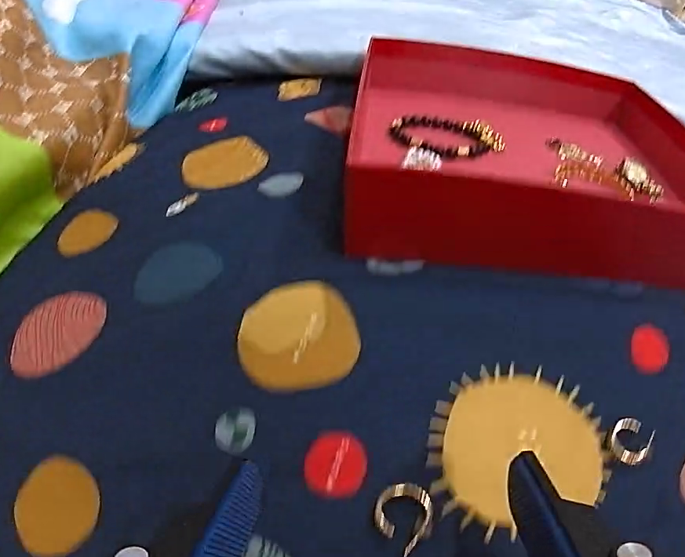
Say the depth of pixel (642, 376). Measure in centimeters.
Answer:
17 centimeters.
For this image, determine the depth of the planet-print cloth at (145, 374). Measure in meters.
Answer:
0.17 meters.
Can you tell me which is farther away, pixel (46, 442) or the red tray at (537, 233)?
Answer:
The red tray at (537, 233).
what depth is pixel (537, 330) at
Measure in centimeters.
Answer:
19 centimeters.
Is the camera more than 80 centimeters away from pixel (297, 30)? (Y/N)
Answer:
N.
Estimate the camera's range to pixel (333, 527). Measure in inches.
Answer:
5 inches.
